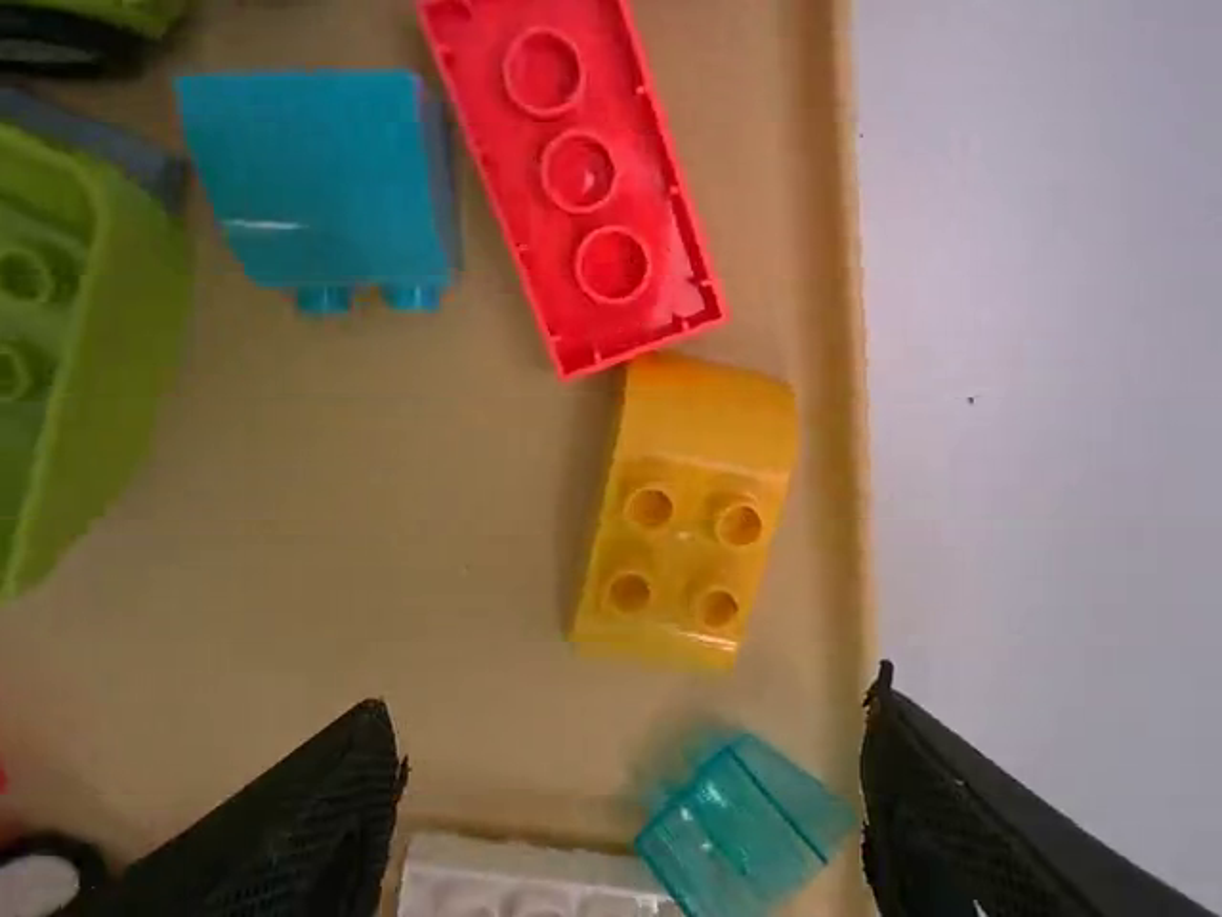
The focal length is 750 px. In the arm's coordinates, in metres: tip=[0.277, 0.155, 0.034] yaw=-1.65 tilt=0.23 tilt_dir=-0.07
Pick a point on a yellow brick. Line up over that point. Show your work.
Yellow brick: pixel (680, 516)
Where the gripper would land: (631, 604)
Offset right in the picture ≈ 0.009 m
Offset up in the picture ≈ 0.016 m
Picture right, in the arm's axes = (cos(yaw), sin(yaw)) = (cos(-1.65), sin(-1.65)) = (-0.079, -0.997)
Picture up, in the arm's axes = (-sin(yaw), cos(yaw)) = (0.997, -0.079)
Move = offset right × picture right + offset up × picture up = 0.009 × (-0.079, -0.997) + 0.016 × (0.997, -0.079) = (0.015, -0.010) m
New position = tip + move = (0.277, 0.155) + (0.015, -0.010) = (0.292, 0.145) m
Distance to move = √(0.015² + (-0.010)²) = 0.018 m
Lined up to begin with (within 0.02 m)? 0.018 < 0.02, so yes
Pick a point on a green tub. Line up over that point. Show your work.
Green tub: pixel (105, 383)
Where the gripper would land: (631, 604)
Offset right in the picture ≈ -0.077 m
Offset up in the picture ≈ 0.043 m
Picture right, in the arm's axes = (cos(yaw), sin(yaw)) = (cos(-1.65), sin(-1.65)) = (-0.079, -0.997)
Picture up, in the arm's axes = (-sin(yaw), cos(yaw)) = (0.997, -0.079)
Move = offset right × picture right + offset up × picture up = -0.077 × (-0.079, -0.997) + 0.043 × (0.997, -0.079) = (0.049, 0.073) m
New position = tip + move = (0.277, 0.155) + (0.049, 0.073) = (0.326, 0.228) m
Distance to move = √(0.049² + 0.073²) = 0.088 m
Lined up to begin with (within 0.02 m)? 0.088 ≥ 0.02, so no
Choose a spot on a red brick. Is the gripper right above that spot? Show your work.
Red brick: pixel (571, 172)
Where the gripper would land: (631, 604)
Offset right in the picture ≈ -0.009 m
Offset up in the picture ≈ 0.075 m
Picture right, in the arm's axes = (cos(yaw), sin(yaw)) = (cos(-1.65), sin(-1.65)) = (-0.079, -0.997)
Picture up, in the arm's axes = (-sin(yaw), cos(yaw)) = (0.997, -0.079)
Move = offset right × picture right + offset up × picture up = -0.009 × (-0.079, -0.997) + 0.075 × (0.997, -0.079) = (0.075, 0.003) m
New position = tip + move = (0.277, 0.155) + (0.075, 0.003) = (0.352, 0.158) m
Distance to move = √(0.075² + 0.003²) = 0.075 m
Lined up (within 0.02 m)? 0.075 ≥ 0.02, so no
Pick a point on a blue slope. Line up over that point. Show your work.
Blue slope: pixel (316, 172)
Where the gripper would land: (631, 604)
Offset right in the picture ≈ -0.045 m
Offset up in the picture ≈ 0.072 m
Picture right, in the arm's axes = (cos(yaw), sin(yaw)) = (cos(-1.65), sin(-1.65)) = (-0.079, -0.997)
Picture up, in the arm's axes = (-sin(yaw), cos(yaw)) = (0.997, -0.079)
Move = offset right × picture right + offset up × picture up = -0.045 × (-0.079, -0.997) + 0.072 × (0.997, -0.079) = (0.075, 0.039) m
New position = tip + move = (0.277, 0.155) + (0.075, 0.039) = (0.352, 0.194) m
Distance to move = √(0.075² + 0.039²) = 0.085 m
Lined up to begin with (within 0.02 m)? 0.085 ≥ 0.02, so no
